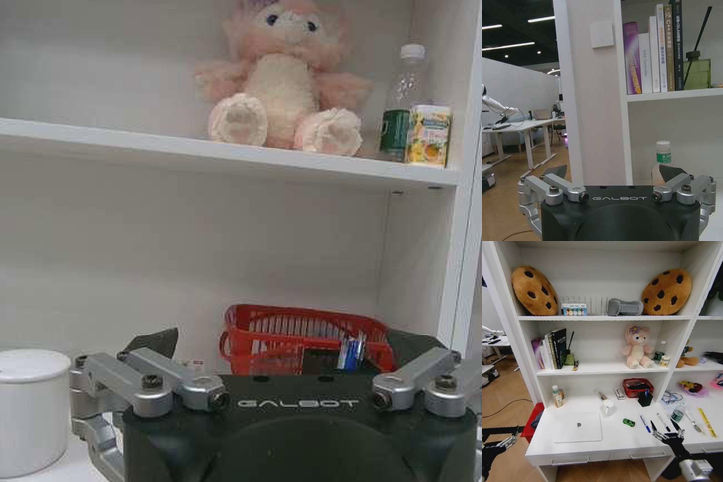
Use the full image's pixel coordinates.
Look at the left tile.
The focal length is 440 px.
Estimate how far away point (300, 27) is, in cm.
60.4
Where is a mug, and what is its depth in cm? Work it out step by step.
Location: (11, 411)
Edge pixels: (3, 477), (10, 350)
Apparent span = √((10 − 3)² + (477 − 350)²) = 127 px
Actual span ≈ 12.1 cm
Distance from the camera = focal length × actual span / apparent span = 440 × 12.1 / 127 = 41.9 cm
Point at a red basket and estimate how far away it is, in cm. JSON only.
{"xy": [306, 341], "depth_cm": 56.2}
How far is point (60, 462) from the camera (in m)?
0.441
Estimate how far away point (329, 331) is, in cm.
74.7
